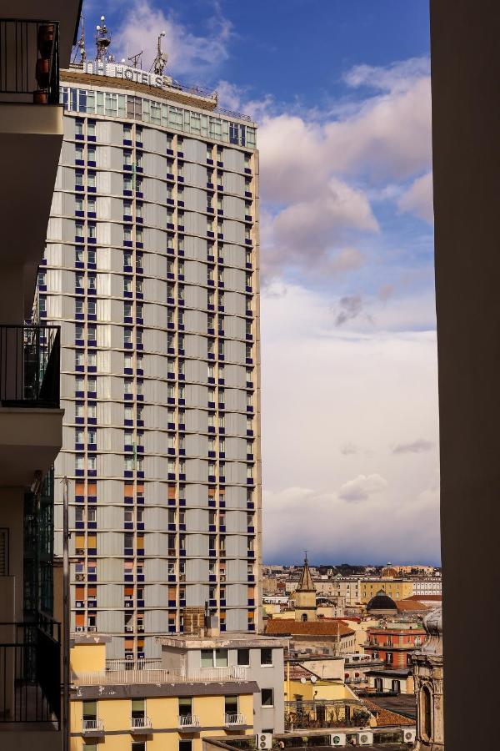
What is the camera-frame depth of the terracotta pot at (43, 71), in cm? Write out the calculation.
Opposite edges: (43, 58), (42, 88)
Actual span parallel to the image plane: about 26.0 cm
Apparent span = sqrt((43 - 42)^2 + (88 - 58)^2) = 30 px
Focal length: about 1180 px
Depth = focal length * actual span / apparent span = 1180 * 26.0 / 30 = 1022.7 cm
